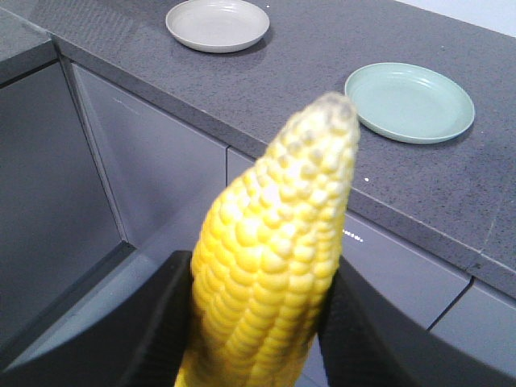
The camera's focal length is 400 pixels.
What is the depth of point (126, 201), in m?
1.089
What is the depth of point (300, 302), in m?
0.098
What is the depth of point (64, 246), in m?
1.097
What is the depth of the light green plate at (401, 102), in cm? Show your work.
True span ≈ 19.3 cm
Opposite edges: (344, 89), (473, 118)
Span in the image = √((473 - 344)² + (118 - 89)²) = 132 px
Depth = focal length · true span / span in the image = 400 · 19.3 / 132 = 58.5 cm
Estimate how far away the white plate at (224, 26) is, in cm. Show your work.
True span ≈ 19.1 cm
Opposite edges: (167, 26), (268, 26)
Span in the image = 268 - 167 = 101 px
Depth = focal length · true span / span in the image = 400 · 19.1 / 101 = 75.6 cm
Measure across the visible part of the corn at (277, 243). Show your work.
True span ≈ 3.7 cm
Opposite edges: (201, 231), (339, 253)
Span in the image = √((339 - 201)² + (253 - 231)²) = 140 px
